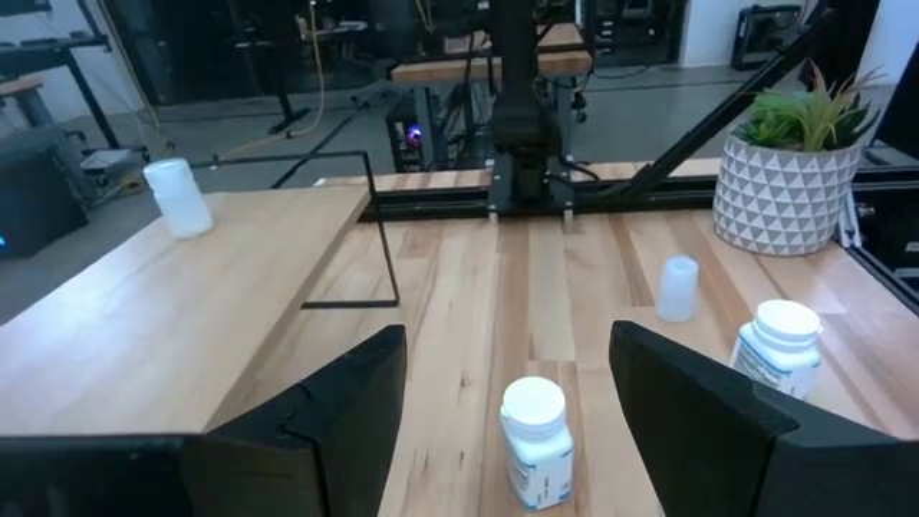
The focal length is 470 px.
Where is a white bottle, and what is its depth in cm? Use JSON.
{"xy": [540, 445], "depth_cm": 28.8}
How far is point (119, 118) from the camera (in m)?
4.10
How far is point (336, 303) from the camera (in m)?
0.55
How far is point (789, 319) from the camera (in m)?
0.33
